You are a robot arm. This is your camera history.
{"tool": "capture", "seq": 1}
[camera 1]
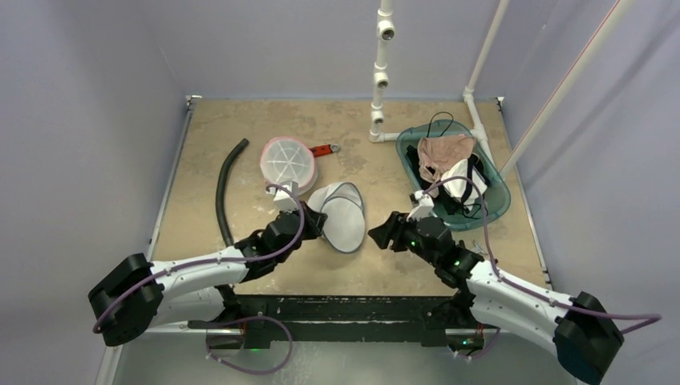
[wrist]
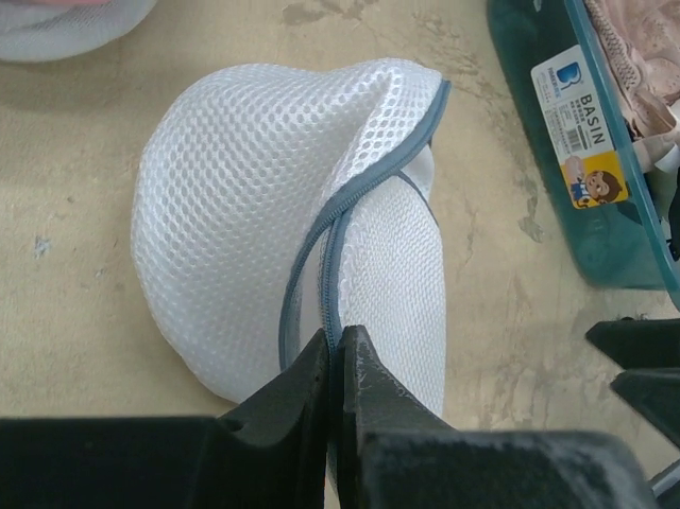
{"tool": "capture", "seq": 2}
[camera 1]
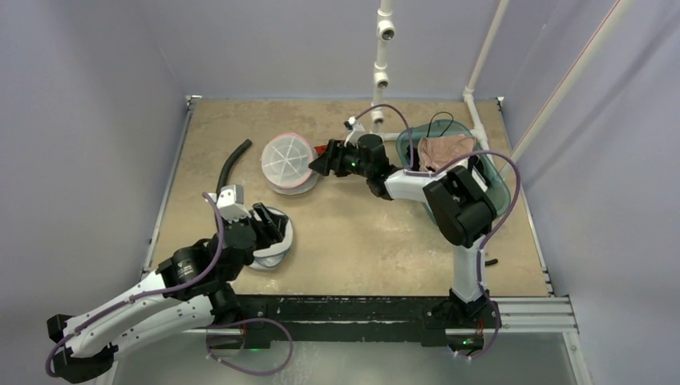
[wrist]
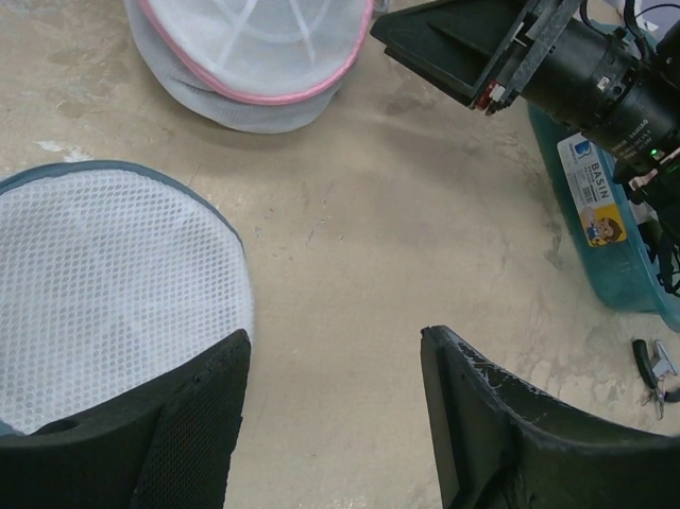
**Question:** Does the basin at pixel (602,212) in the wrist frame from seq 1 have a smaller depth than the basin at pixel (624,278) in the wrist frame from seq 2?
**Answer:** yes

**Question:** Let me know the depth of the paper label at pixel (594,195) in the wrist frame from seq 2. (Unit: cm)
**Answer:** ~47.6 cm

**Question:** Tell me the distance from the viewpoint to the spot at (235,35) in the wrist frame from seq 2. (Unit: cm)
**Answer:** ~26.3 cm

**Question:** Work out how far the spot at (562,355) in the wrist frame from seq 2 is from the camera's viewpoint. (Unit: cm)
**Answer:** ~47.2 cm

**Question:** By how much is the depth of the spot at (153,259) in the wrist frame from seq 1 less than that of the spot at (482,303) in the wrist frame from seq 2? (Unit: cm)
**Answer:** 26.3 cm

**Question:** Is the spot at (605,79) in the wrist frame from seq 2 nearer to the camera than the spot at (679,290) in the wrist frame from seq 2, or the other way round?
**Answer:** the spot at (605,79) in the wrist frame from seq 2

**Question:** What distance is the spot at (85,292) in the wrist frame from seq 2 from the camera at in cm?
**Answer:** ~25.8 cm

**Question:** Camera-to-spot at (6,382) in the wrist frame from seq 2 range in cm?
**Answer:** ~22.3 cm

